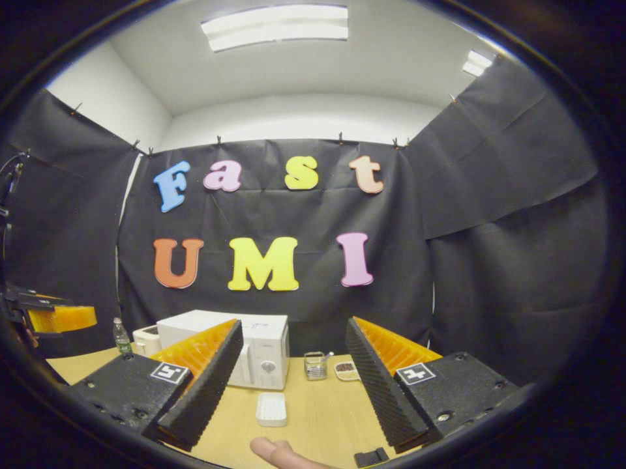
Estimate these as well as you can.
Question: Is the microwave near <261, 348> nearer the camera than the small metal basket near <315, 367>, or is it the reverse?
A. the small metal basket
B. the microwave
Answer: B

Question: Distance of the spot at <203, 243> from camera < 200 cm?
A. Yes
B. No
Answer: A

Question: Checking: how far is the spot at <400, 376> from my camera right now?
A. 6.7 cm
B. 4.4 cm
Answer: A

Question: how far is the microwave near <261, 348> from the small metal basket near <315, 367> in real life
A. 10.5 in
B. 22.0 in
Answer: A

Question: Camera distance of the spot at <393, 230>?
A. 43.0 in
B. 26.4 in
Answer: A

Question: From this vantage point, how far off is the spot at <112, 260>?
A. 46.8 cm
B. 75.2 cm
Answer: B

